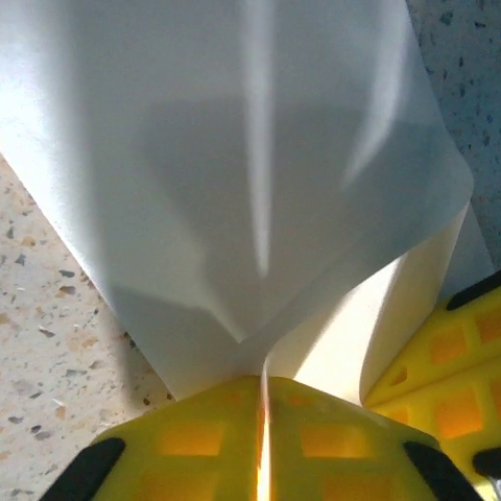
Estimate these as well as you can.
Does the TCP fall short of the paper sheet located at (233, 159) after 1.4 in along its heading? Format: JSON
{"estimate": false}
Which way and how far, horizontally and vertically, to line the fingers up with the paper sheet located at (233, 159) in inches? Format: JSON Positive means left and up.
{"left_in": 0, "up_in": 2}
